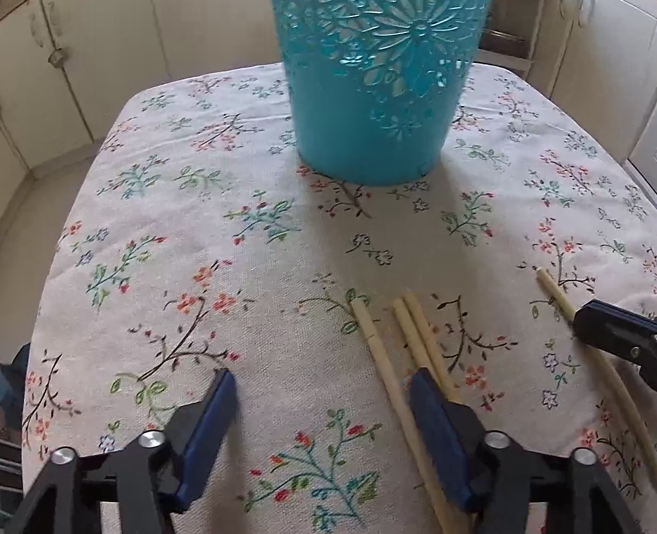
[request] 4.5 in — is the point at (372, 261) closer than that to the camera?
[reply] nope
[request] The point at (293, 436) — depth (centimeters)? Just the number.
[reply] 10.9
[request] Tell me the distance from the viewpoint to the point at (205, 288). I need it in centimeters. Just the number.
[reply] 14.7
